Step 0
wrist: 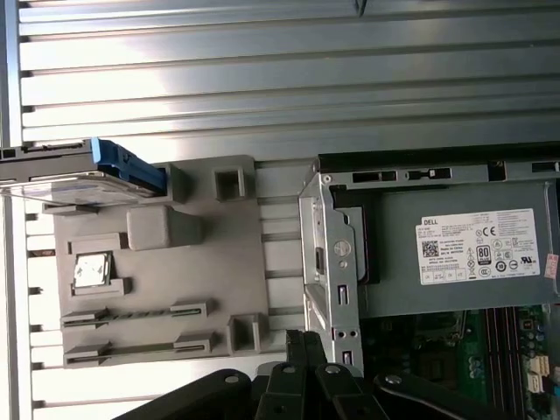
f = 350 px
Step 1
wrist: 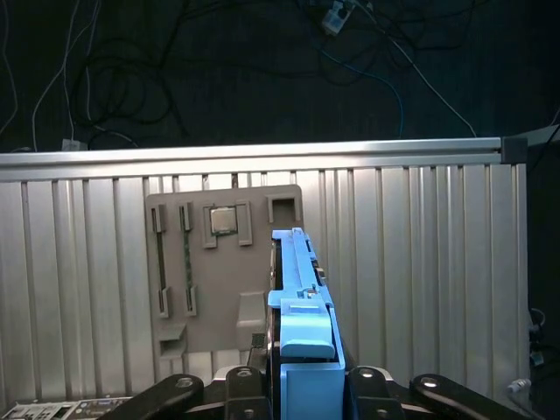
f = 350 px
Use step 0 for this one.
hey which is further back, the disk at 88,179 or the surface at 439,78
The surface at 439,78.

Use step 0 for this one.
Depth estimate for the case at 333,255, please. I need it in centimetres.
20.2cm.

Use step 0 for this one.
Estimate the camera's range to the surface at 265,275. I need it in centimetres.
37.3cm.

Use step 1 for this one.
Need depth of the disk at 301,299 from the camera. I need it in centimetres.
12.7cm.

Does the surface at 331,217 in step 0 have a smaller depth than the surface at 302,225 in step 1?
Yes.

